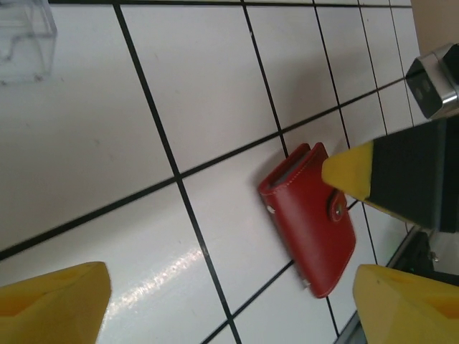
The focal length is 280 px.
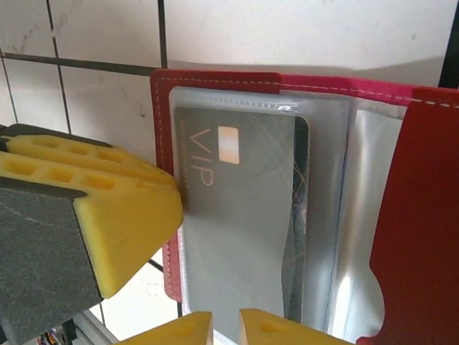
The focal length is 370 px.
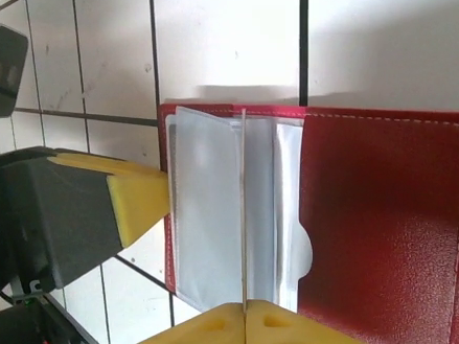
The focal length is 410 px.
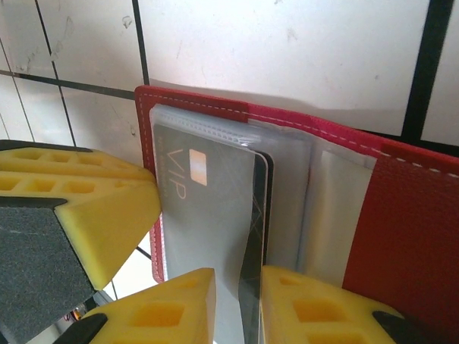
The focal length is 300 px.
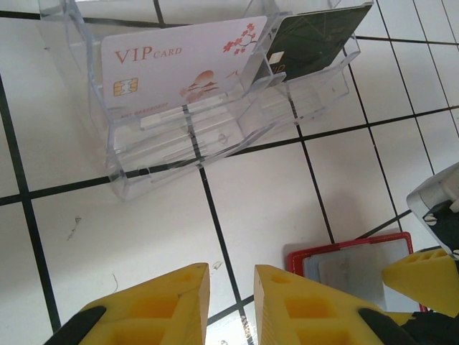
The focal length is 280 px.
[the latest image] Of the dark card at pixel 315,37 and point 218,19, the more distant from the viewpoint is point 218,19.
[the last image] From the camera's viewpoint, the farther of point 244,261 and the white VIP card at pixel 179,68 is point 244,261.
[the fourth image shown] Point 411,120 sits 6.4 centimeters from the camera.
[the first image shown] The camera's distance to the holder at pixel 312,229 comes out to 21.2 centimeters.
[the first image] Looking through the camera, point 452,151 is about 14.3 centimeters away.
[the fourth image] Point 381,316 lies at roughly 6.1 centimeters from the camera.
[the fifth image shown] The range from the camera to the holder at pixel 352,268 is 22.9 centimeters.
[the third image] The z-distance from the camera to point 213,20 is 18.0 centimeters.
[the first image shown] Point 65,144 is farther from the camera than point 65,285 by 5.7 centimeters.
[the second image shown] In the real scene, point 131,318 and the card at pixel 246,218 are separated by 16.5 centimeters, point to point.
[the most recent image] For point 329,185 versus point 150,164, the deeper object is point 329,185.
